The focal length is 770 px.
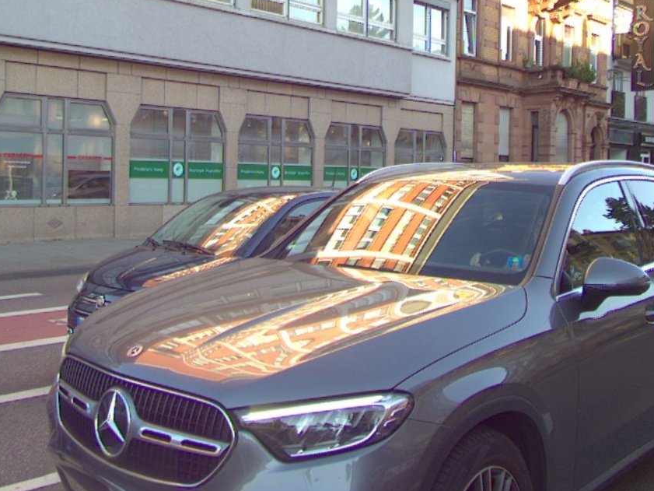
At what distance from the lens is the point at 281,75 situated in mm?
20372

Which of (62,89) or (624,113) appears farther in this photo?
(624,113)

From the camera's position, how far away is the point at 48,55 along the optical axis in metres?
15.5

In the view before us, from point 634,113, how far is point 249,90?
84.1 ft

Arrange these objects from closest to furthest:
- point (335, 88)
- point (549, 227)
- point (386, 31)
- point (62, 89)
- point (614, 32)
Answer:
point (549, 227), point (62, 89), point (335, 88), point (386, 31), point (614, 32)

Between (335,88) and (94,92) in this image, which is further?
(335,88)

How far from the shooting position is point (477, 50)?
2873 cm

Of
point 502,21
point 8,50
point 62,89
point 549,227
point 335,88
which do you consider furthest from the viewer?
point 502,21

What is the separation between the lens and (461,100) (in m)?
27.9

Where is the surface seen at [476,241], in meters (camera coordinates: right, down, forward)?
(0.88, -0.03, 4.85)

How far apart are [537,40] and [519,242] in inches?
1244

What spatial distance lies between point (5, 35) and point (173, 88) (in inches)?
180

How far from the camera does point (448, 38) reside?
26924 mm

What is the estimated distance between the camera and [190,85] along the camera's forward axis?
1851 cm

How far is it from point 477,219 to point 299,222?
1.07 meters

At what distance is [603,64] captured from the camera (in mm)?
36557

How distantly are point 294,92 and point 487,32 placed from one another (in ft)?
34.9

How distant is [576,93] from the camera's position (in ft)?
104

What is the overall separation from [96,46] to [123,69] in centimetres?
102

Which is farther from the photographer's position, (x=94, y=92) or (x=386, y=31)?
(x=386, y=31)

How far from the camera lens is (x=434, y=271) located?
4.74 metres

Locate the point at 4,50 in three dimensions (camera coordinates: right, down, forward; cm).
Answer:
(-653, -379, 1474)

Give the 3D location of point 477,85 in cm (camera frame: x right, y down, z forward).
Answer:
(533, -558, 2851)
